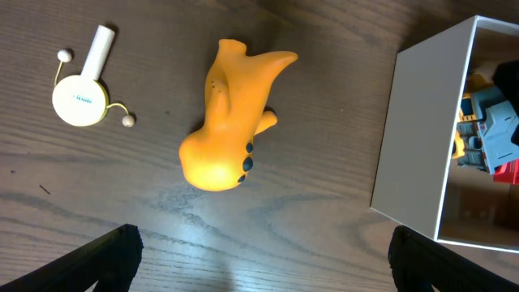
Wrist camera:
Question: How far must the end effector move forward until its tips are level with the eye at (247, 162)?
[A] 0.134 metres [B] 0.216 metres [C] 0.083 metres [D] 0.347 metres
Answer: [A] 0.134 metres

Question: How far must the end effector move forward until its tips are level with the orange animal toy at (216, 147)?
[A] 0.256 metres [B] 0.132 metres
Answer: [B] 0.132 metres

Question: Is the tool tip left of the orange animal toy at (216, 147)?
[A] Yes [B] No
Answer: [B] No

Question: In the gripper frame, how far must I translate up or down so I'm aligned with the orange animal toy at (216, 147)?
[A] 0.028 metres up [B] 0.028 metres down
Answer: [B] 0.028 metres down

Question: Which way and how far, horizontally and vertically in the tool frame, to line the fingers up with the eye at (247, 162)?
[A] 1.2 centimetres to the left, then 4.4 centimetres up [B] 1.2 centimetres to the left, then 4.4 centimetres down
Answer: [B] 1.2 centimetres to the left, then 4.4 centimetres down

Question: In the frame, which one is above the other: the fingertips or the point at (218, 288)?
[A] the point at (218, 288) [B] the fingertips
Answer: [B] the fingertips

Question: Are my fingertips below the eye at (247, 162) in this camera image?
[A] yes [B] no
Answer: [A] yes

